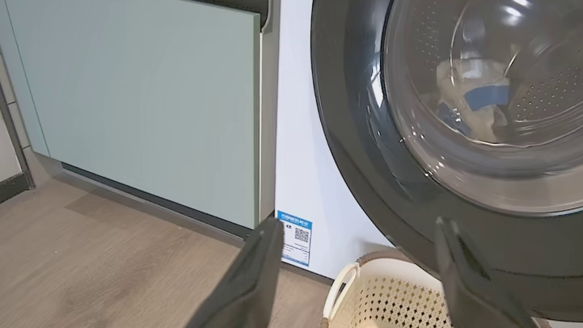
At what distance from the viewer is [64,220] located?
942 millimetres

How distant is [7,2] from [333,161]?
664 mm

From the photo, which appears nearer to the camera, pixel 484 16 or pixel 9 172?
pixel 484 16

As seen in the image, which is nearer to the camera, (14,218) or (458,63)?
(458,63)

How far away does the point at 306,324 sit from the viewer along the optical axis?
0.673m

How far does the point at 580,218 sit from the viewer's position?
406 mm

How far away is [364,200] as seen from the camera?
0.548 m

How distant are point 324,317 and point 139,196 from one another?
0.570 meters

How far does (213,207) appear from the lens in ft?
2.542

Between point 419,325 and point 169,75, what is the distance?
56.8 centimetres

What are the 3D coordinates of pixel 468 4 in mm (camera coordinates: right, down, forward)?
(196, -179, 418)

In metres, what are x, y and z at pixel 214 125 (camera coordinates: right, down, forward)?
(-0.120, -0.061, 0.669)

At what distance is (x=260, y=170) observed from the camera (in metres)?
0.668

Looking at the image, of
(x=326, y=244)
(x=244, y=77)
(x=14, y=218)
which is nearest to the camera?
(x=244, y=77)

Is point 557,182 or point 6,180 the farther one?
point 6,180

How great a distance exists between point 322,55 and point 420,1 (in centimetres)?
12.9

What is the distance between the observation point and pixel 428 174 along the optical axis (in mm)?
495

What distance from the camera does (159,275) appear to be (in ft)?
2.600

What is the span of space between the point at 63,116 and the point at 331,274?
24.26 inches

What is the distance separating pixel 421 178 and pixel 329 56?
19.4cm

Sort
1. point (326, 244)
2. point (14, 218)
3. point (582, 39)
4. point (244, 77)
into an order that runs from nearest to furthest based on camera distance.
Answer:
1. point (582, 39)
2. point (244, 77)
3. point (326, 244)
4. point (14, 218)

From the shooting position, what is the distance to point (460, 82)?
46.1 centimetres

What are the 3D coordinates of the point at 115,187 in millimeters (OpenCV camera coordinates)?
(-386, 54, 957)
